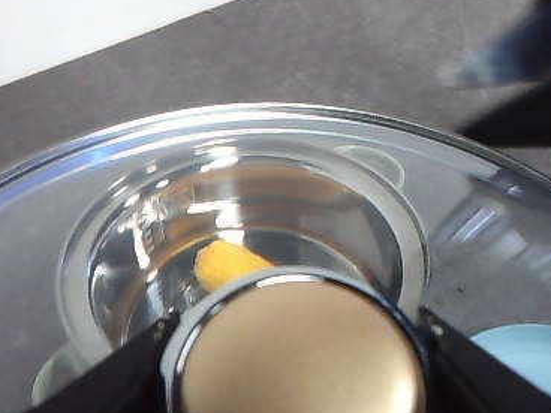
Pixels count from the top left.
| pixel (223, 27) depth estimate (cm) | 87.3 |
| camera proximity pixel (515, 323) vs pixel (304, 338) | pixel (304, 338) |
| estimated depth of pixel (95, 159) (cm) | 20.6 |
